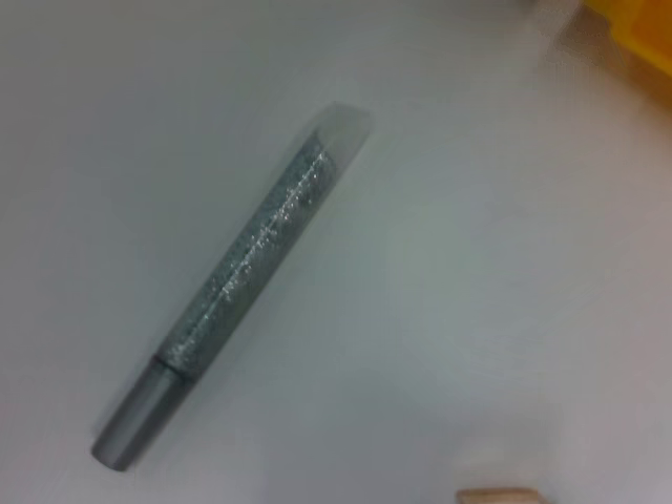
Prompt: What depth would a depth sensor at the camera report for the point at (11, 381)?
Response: 7.8 inches

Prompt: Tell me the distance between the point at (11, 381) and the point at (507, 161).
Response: 6.7 inches

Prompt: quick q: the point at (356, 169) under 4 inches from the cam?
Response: no

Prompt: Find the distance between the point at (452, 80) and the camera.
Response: 8.4 inches

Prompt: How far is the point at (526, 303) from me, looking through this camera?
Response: 7.8 inches

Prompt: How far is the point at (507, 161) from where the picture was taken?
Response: 8.2 inches

